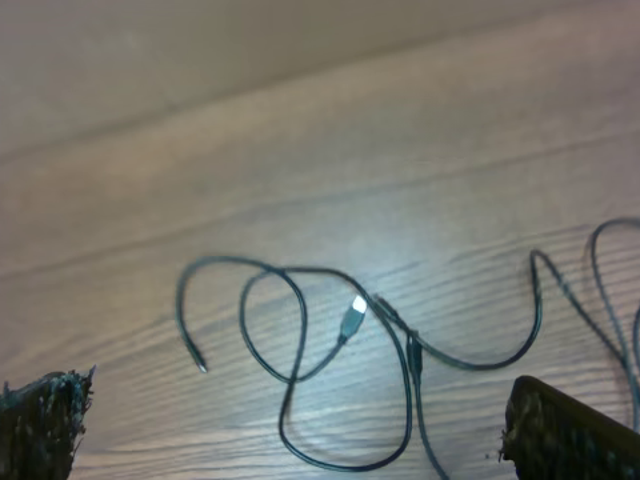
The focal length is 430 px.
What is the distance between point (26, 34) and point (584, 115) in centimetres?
55.9

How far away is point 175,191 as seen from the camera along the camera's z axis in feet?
1.625

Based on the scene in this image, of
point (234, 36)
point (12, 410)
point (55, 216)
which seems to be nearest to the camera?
point (12, 410)

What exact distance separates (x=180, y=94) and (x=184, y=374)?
32.0cm

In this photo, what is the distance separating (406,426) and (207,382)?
0.640ft

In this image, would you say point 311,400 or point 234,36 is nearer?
point 311,400

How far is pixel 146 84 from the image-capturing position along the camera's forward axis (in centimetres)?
48.2

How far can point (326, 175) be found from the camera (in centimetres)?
47.6

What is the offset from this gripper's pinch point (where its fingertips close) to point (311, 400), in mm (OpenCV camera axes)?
(-4, 118, 316)

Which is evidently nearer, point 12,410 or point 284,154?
point 12,410

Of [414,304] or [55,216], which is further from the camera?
[55,216]

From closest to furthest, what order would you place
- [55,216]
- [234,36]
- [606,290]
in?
[606,290], [234,36], [55,216]

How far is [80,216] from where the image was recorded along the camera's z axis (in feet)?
1.649

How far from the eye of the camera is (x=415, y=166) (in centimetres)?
46.5

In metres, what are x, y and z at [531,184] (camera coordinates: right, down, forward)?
(0.212, -0.056, 0.443)

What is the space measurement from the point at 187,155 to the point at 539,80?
15.83 inches

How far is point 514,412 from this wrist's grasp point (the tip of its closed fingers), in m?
0.047

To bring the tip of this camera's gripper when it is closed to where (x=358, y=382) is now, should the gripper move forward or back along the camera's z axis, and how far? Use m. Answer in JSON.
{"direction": "forward", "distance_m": 0.316}

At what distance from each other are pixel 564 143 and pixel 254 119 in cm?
33.6

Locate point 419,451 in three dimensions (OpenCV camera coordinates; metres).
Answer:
(0.088, 0.188, 0.387)

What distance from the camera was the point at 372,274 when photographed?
43.8 centimetres

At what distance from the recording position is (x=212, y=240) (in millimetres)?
471

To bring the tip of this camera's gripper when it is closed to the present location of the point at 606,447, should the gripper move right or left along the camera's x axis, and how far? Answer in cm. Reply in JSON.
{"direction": "right", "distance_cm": 4.9}

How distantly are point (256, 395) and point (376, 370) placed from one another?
119 mm

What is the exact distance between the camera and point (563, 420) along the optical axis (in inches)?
3.09

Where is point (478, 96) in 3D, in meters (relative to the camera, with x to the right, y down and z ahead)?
(0.172, -0.157, 0.479)

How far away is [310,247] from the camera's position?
455mm
